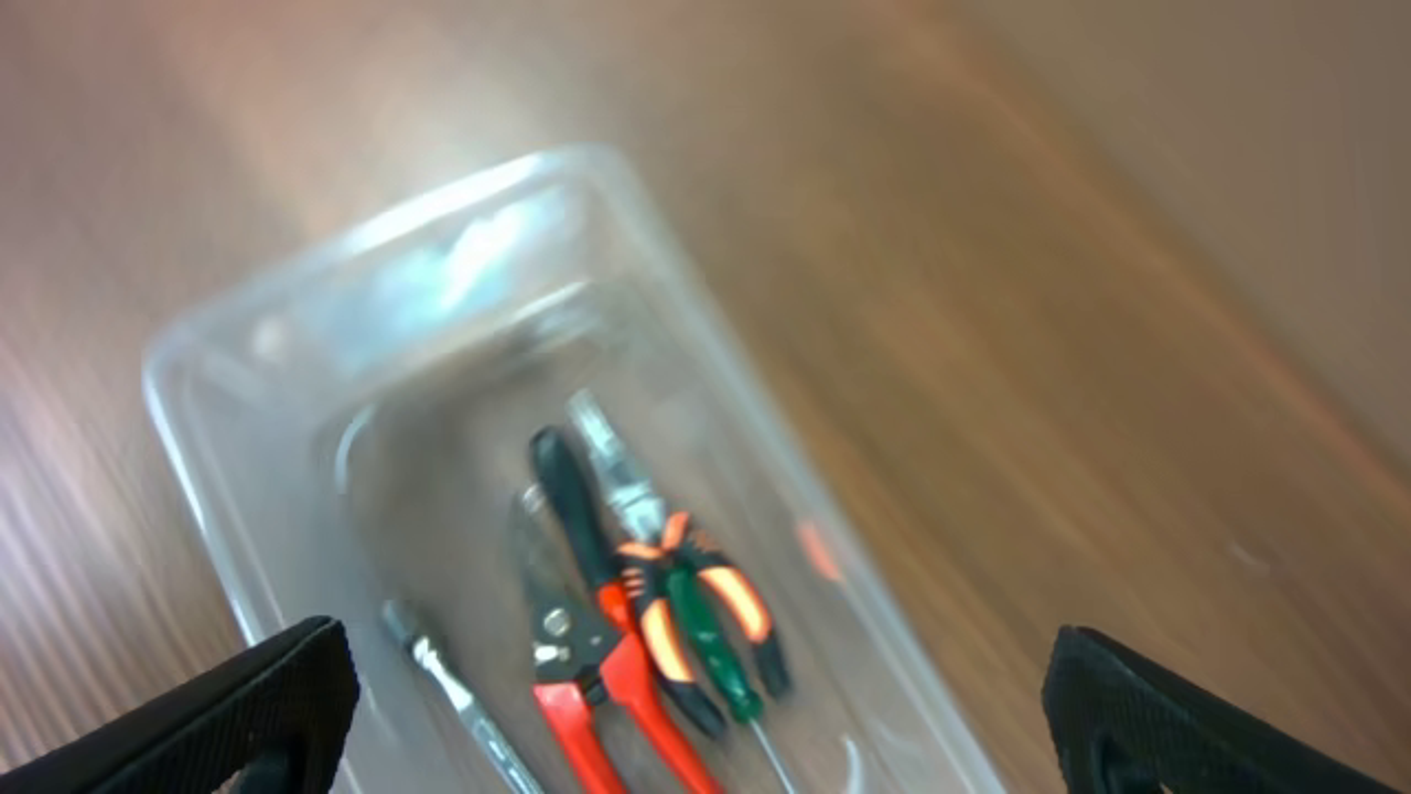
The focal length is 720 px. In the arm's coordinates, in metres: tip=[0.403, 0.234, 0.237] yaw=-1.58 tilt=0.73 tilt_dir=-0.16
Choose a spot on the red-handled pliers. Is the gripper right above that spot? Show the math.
Red-handled pliers: pixel (589, 658)
Going straight down, the gripper lands at: (630, 624)
Offset right in the image ≈ -0.017 m
Offset up in the image ≈ -0.014 m
Image right, in the arm's axes = (cos(yaw), sin(yaw)) = (cos(-1.58), sin(-1.58)) = (-0.009, -1.000)
Image up, in the arm's axes = (-sin(yaw), cos(yaw)) = (1.000, -0.009)
Move = offset right * image right + offset up * image up = -0.017 * (-0.009, -1.000) + (-0.014) * (1.000, -0.009) = (-0.014, 0.017) m
Goal = tip + move = (0.403, 0.234) + (-0.014, 0.017) = (0.389, 0.251) m
Distance to move = sqrt((-0.014)^2 + 0.017^2) = 0.022 m
Lined up (within 0.02 m)? 0.022 >= 0.02, so no
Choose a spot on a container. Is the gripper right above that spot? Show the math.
Container: pixel (356, 387)
Going straight down, the gripper lands at: (630, 624)
Offset right in the image ≈ -0.136 m
Offset up in the image ≈ 0.109 m
Image right, in the arm's axes = (cos(yaw), sin(yaw)) = (cos(-1.58), sin(-1.58)) = (-0.009, -1.000)
Image up, in the arm's axes = (-sin(yaw), cos(yaw)) = (1.000, -0.009)
Move = offset right * image right + offset up * image up = -0.136 * (-0.009, -1.000) + 0.109 * (1.000, -0.009) = (0.110, 0.135) m
Goal = tip + move = (0.403, 0.234) + (0.110, 0.135) = (0.513, 0.369) m
Distance to move = sqrt(0.110^2 + 0.135^2) = 0.174 m
Lined up (within 0.02 m)? 0.174 >= 0.02, so no
